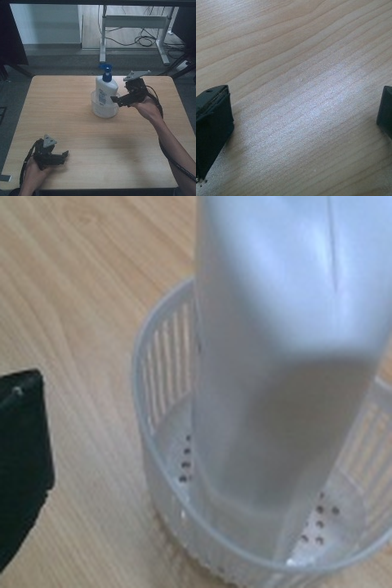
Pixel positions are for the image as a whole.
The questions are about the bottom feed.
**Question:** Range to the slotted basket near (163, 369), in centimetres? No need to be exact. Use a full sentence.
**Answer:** The camera is separated from the slotted basket near (163, 369) by 26 cm.

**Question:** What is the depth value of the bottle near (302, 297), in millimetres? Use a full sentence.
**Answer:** The estimated depth of the bottle near (302, 297) from the camera is 94 mm.

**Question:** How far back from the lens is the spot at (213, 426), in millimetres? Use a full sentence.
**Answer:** The spot at (213, 426) appears at a camera distance of 154 mm.

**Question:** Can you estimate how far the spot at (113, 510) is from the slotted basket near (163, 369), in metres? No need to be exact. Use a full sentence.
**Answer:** A string stretched from the slotted basket near (163, 369) to the spot at (113, 510) would measure 0.08 m.

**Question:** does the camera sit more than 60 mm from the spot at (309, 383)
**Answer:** yes

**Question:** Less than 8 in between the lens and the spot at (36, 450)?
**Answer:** yes

